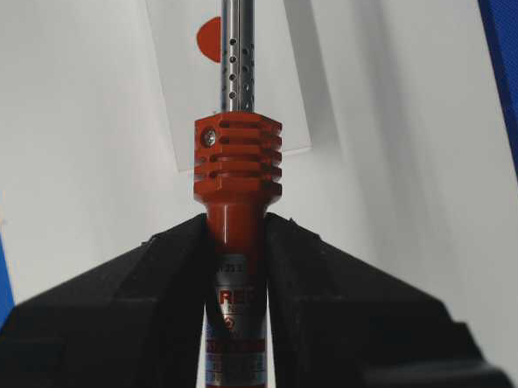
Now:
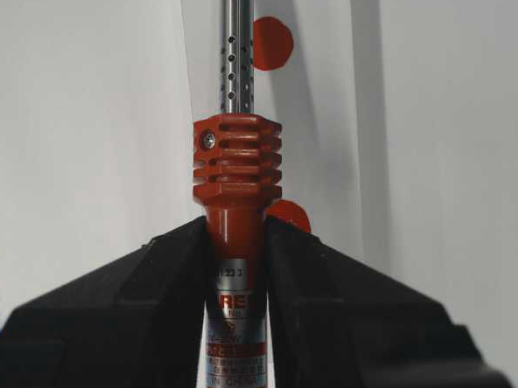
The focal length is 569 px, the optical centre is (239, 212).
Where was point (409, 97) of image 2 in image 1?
out of view
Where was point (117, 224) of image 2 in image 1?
[87, 76]
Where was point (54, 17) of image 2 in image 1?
out of view
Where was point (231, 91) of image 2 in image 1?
moved
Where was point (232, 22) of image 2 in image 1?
moved
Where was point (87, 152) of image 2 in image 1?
[59, 17]
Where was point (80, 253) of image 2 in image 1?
[56, 106]
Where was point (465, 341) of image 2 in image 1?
on the gripper
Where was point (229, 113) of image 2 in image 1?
moved
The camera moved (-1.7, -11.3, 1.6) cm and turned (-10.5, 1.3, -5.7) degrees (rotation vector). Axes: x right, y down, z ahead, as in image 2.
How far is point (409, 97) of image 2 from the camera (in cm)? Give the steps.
Same point in image 1: out of view, so can't triangulate
Depth ≈ 20.4 cm
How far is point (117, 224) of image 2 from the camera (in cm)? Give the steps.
Same point in image 1: (87, 76)
Lens distortion: small
Without the rotation = (87, 76) rotated by (10.5, -1.3, 5.7) degrees = (83, -58)
Disparity in y = -58 - 224 = -282 px
Pixels from centre = -58 - 212 = -270 px
Depth = (focal length * move down - pixels from centre * move ahead) / disparity = (569 * (-11.3) - (-270) * 1.6) / (-282) = (-6429.7 - (-432)) / (-282) = -5997.7 / (-282) = 21.3 cm
